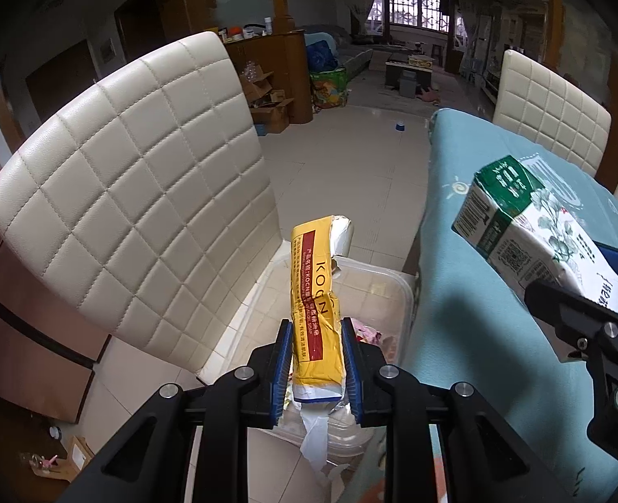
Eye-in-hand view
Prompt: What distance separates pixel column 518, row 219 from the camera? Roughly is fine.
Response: Roughly 8 centimetres.

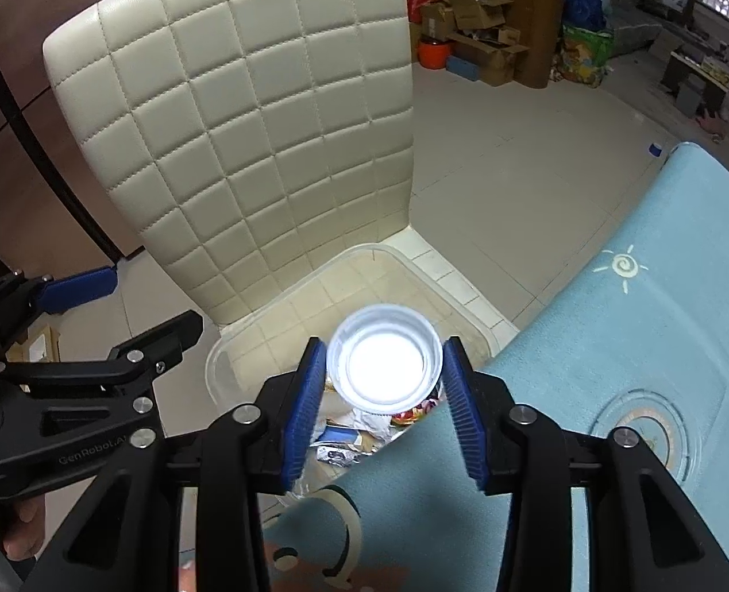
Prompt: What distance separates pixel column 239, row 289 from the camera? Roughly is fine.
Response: Roughly 51 centimetres.

